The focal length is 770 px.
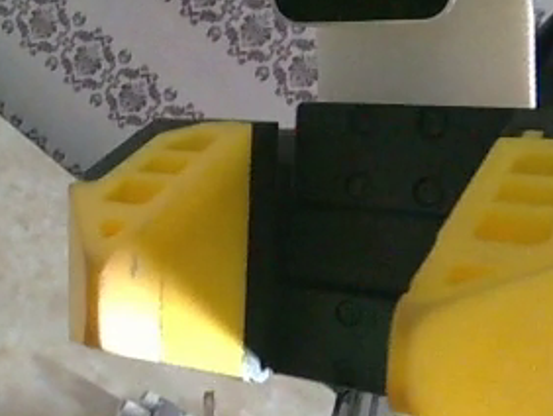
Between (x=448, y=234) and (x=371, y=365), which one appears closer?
(x=448, y=234)

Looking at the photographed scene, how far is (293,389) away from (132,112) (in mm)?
321

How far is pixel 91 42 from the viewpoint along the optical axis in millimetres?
775

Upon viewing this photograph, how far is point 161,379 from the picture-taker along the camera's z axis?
0.60m

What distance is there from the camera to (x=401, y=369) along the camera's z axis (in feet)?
0.33

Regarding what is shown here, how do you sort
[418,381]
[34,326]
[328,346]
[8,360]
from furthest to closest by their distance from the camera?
[34,326] → [8,360] → [328,346] → [418,381]

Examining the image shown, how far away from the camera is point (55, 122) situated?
81.0cm

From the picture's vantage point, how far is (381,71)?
7.32 inches

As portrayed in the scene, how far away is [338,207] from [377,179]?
1.2 centimetres

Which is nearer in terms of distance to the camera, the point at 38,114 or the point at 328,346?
the point at 328,346

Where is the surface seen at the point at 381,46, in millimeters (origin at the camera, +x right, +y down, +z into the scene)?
(24, -37, 184)

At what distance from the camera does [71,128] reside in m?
0.81

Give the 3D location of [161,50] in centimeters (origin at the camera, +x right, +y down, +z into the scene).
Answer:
(-11.4, -15.5, 76.4)

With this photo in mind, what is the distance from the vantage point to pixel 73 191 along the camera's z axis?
146 mm

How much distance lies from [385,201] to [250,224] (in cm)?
3.1

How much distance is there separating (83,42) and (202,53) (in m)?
0.13

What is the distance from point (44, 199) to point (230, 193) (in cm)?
55.4

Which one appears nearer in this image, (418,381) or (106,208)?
(418,381)

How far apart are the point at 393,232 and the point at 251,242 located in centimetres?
3.2

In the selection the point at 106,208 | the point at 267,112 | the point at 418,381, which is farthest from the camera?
the point at 267,112

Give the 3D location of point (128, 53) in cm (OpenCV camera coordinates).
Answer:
(-14.9, -15.4, 77.2)

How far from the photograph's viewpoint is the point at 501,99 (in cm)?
17.9

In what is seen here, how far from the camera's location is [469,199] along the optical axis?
12.7 centimetres
